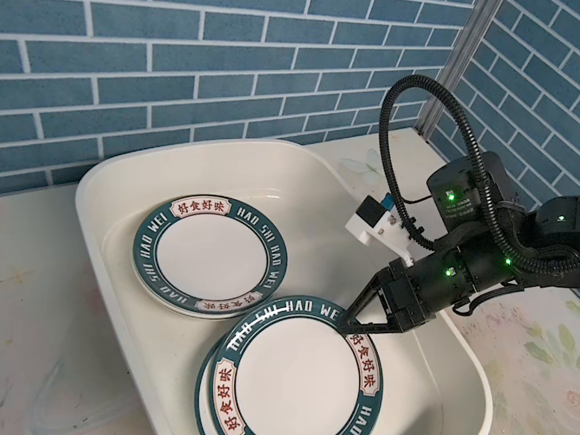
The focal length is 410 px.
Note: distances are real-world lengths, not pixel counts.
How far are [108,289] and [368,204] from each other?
265mm

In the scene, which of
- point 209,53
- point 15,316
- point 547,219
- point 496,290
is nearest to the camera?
point 547,219

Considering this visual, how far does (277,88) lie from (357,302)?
1.292ft

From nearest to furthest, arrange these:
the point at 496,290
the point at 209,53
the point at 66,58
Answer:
the point at 496,290
the point at 66,58
the point at 209,53

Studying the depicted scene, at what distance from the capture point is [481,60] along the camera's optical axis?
2.815 ft

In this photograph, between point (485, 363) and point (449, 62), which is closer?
point (485, 363)

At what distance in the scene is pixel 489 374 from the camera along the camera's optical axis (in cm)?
53.6

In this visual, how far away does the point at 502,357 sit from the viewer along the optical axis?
22.07 inches

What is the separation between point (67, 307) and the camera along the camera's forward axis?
48.2cm

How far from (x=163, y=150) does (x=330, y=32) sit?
0.323 metres

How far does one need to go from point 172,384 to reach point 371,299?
219 mm

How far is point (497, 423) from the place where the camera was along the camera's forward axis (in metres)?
0.487

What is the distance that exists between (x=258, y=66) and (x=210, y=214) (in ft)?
0.743

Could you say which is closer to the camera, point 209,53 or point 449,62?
point 209,53

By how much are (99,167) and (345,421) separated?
1.227 ft

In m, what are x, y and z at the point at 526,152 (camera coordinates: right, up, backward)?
(0.501, 0.127, -0.805)

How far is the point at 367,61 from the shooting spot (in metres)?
0.765

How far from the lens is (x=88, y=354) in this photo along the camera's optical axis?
1.483 ft

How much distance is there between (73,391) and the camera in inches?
16.76

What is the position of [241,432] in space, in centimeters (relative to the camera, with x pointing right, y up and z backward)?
(-4.5, -19.8, -40.3)

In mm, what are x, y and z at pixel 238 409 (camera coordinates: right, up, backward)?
(-49, -182, -418)

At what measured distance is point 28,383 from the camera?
42.3cm
